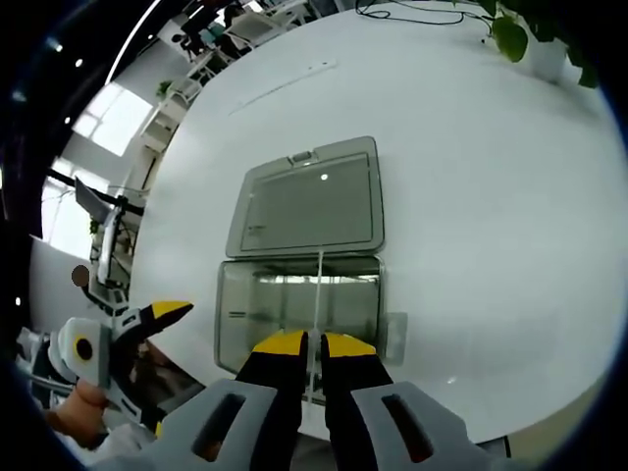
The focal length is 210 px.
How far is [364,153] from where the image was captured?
7.27 inches

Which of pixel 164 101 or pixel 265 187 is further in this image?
pixel 164 101

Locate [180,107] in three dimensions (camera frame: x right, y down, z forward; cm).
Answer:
(-229.9, -226.0, 243.6)

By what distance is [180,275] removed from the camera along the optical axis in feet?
1.068

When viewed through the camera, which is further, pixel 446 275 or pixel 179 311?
pixel 179 311

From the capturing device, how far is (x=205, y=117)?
20.60 inches

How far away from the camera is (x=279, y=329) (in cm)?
20.4

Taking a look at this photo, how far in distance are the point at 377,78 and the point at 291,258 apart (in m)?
0.303

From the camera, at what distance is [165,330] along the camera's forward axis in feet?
1.048

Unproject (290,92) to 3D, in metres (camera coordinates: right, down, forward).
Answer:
(-0.046, -0.285, 0.326)

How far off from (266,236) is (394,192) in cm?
13.6

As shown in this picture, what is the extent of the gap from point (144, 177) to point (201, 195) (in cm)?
488.2

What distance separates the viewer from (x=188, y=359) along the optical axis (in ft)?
0.867

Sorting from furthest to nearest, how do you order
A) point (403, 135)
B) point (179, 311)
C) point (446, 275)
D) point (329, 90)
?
point (329, 90)
point (403, 135)
point (179, 311)
point (446, 275)

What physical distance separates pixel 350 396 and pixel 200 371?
31.4 centimetres

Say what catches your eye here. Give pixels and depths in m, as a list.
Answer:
- box (264,313): 0.217 m

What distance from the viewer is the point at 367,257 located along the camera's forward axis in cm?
14.1

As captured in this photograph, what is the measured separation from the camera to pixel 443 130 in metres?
0.177
